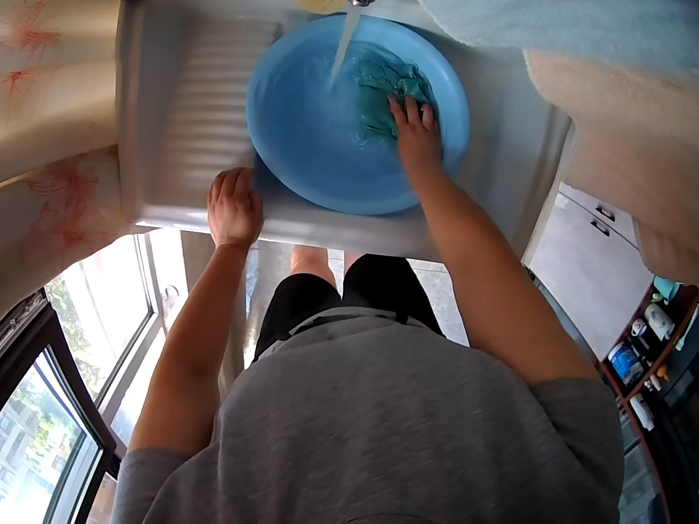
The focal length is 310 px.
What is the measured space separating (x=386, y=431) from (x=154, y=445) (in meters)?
0.207

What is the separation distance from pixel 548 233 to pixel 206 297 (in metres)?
1.465

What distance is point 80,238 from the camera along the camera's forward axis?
310 millimetres

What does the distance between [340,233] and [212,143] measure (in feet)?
0.947

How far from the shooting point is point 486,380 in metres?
0.215

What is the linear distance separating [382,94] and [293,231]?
0.316 m

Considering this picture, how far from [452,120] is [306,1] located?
325 mm

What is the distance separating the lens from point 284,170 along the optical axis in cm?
52.4

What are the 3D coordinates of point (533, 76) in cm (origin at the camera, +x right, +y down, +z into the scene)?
(17.1, -16.0, 20.7)

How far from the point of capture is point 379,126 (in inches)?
21.98

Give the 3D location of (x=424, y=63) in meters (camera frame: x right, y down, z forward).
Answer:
(0.147, -0.357, 0.475)

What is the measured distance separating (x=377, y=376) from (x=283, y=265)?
1218 millimetres

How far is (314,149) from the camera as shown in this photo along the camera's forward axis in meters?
0.545

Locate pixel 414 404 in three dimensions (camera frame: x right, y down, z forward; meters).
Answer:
(0.050, 0.105, 0.211)

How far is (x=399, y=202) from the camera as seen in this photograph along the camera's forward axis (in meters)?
0.618

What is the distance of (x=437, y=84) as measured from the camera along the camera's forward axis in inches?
19.12

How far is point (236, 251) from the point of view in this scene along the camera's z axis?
471 millimetres

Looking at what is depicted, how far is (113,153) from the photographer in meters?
0.402
